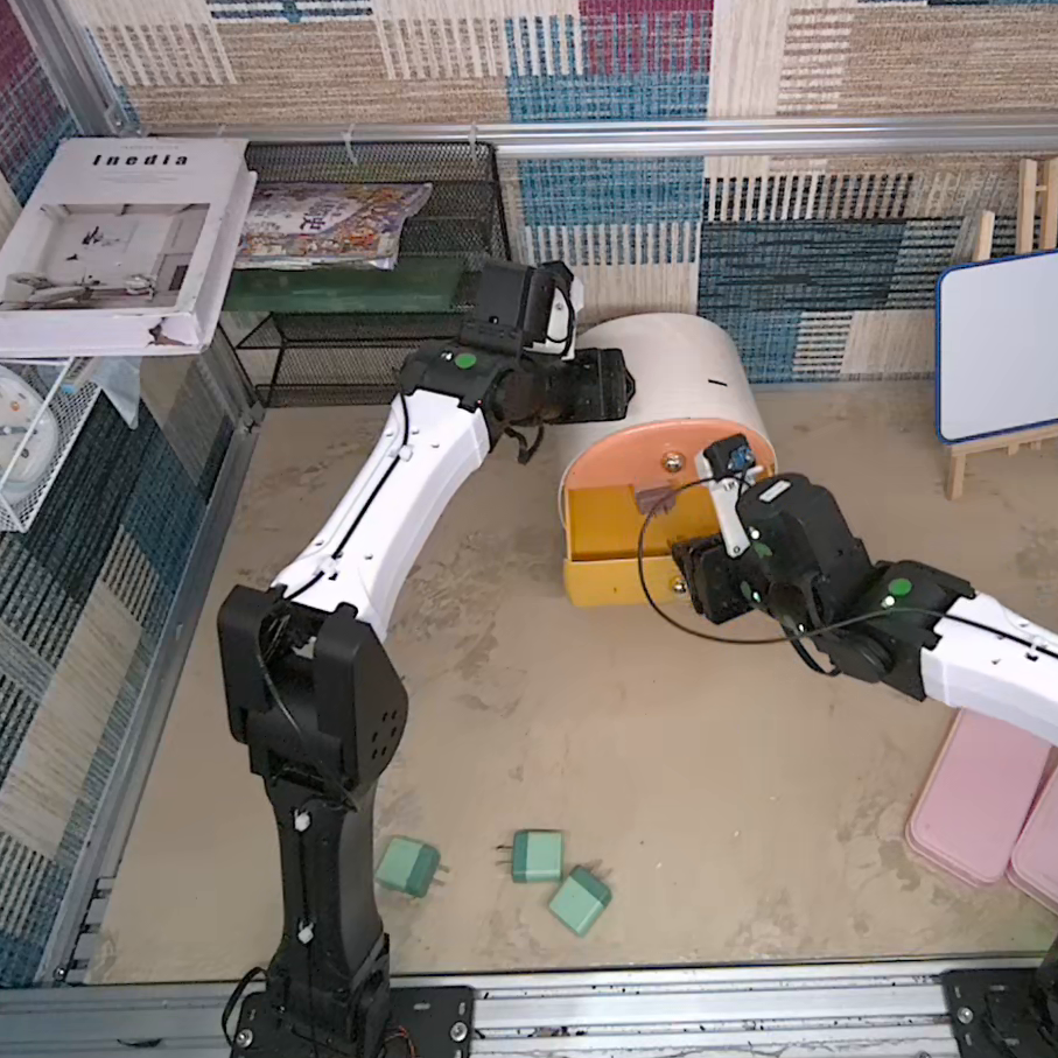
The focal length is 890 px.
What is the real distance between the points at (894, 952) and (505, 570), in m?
0.563
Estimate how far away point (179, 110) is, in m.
0.940
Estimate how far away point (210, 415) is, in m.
1.196
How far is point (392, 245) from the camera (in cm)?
84.0
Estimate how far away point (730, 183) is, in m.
1.038
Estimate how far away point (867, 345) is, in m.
1.228
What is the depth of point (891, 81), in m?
0.935
